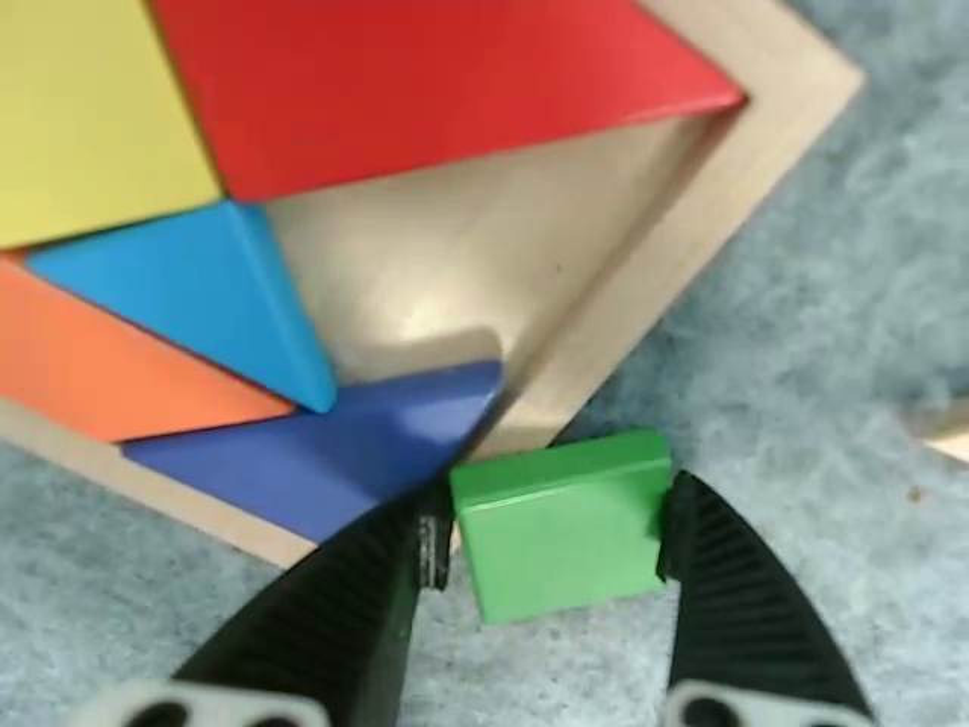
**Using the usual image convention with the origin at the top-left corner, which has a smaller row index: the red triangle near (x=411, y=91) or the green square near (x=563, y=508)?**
the red triangle

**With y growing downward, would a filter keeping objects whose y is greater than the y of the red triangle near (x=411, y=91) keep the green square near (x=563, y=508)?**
yes

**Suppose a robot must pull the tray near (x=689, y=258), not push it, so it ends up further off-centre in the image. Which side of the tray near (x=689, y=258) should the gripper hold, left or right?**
right

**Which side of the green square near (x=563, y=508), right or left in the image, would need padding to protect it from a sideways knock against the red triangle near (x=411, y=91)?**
left

